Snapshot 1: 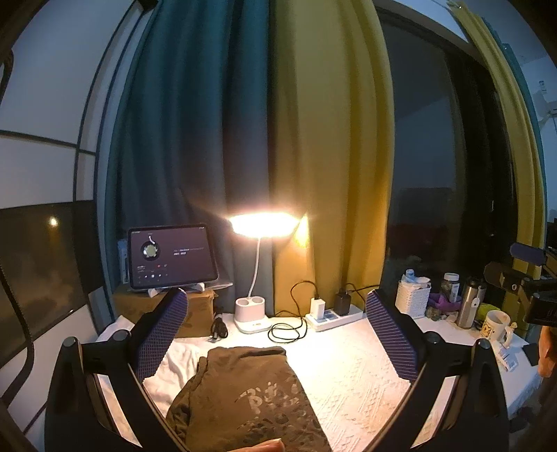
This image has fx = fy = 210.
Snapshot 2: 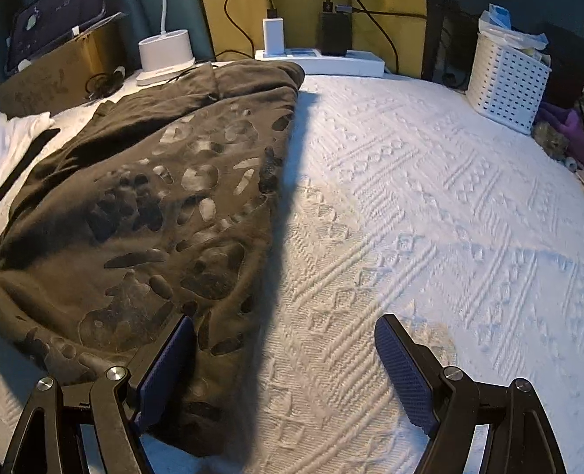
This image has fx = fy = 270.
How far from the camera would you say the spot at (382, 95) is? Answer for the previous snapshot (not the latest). 47.7 cm
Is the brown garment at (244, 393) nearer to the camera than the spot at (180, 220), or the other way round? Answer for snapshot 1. the brown garment at (244, 393)
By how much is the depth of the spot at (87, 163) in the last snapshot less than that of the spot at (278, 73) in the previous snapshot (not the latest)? 30.7 cm
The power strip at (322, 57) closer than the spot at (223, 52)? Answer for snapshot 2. yes
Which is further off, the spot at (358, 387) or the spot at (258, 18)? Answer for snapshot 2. the spot at (258, 18)
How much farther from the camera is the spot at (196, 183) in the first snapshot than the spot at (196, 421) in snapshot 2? 48.6 cm
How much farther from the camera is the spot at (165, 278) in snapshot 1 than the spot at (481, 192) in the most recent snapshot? 30.9 cm
